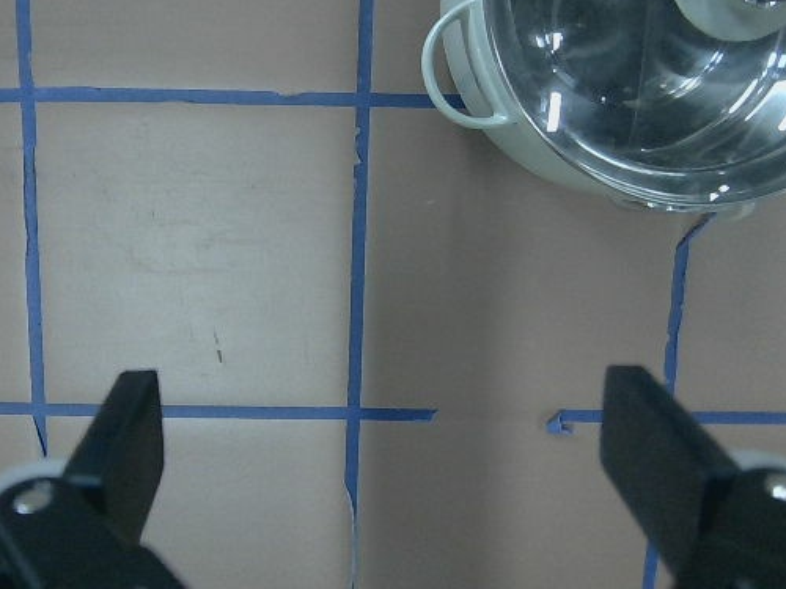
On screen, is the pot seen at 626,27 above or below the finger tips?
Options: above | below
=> above
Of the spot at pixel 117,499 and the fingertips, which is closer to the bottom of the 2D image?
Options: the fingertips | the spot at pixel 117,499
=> the spot at pixel 117,499
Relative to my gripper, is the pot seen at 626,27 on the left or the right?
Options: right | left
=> right
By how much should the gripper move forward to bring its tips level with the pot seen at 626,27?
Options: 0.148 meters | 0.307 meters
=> 0.307 meters
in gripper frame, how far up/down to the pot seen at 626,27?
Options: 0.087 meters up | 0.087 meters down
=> 0.087 meters up
